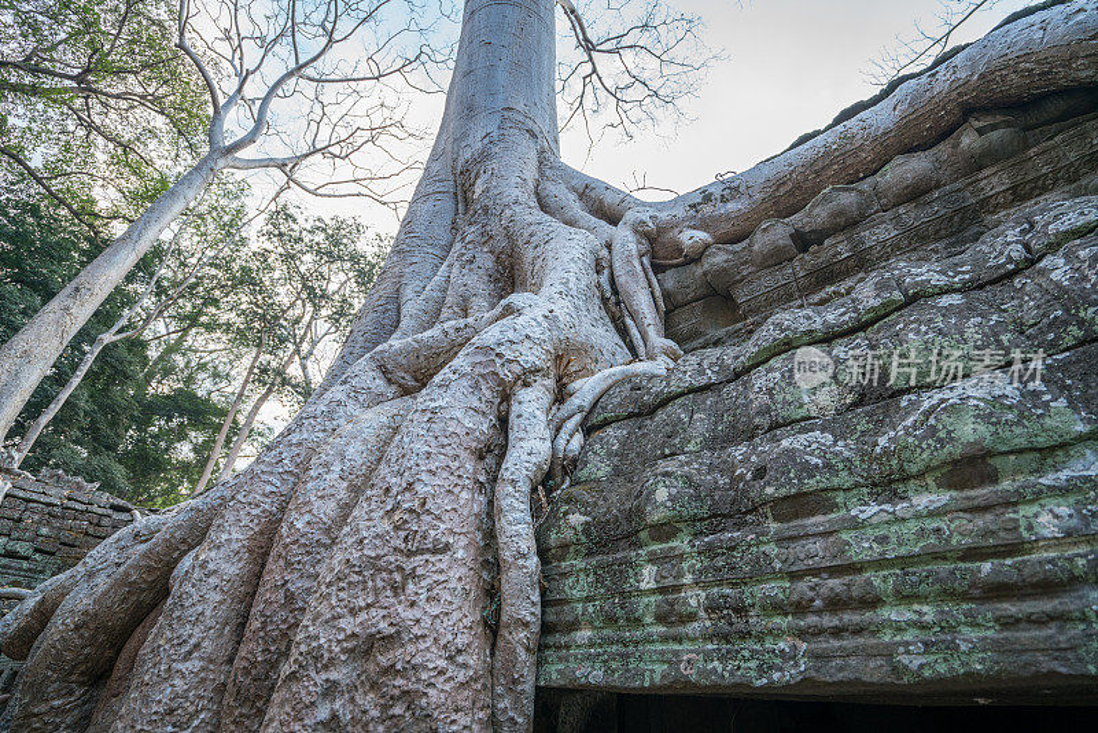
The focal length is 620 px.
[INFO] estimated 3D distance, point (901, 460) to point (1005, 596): 31 cm.
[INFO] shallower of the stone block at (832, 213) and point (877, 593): Point (877, 593).
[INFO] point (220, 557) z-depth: 189 cm.
